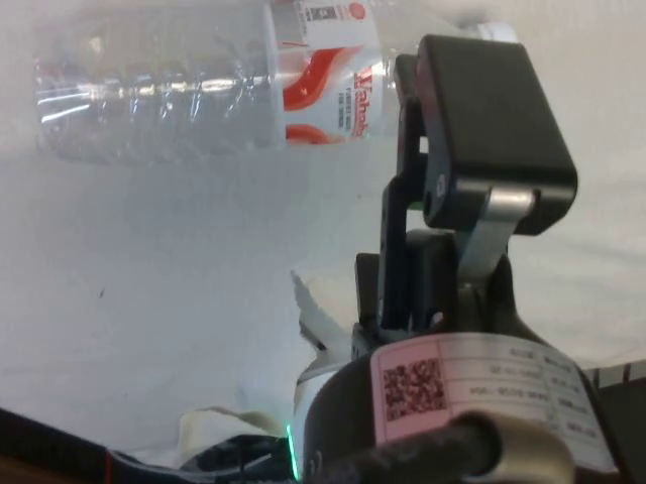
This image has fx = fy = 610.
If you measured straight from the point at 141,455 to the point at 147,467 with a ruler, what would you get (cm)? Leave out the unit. 5.5
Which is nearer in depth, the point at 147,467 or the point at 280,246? point at 280,246
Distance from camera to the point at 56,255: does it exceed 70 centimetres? nope
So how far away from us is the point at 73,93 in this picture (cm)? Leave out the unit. 26.4
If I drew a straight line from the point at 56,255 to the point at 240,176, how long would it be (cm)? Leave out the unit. 15.7
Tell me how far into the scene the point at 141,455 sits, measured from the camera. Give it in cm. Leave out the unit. 83.9
